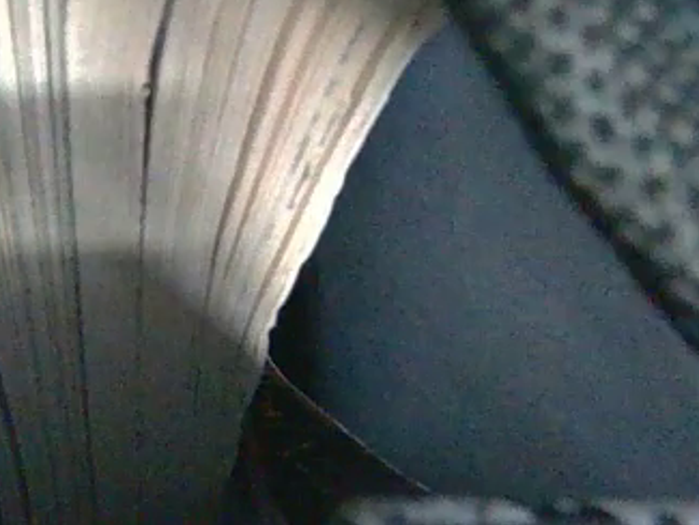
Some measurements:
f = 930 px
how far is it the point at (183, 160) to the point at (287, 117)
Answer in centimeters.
0.8
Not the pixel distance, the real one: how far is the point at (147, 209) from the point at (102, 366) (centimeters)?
1.4
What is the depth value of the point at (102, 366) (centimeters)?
7.4
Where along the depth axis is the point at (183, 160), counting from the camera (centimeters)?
6.8
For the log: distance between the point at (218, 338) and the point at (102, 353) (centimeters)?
1.0
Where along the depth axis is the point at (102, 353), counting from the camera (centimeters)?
7.4
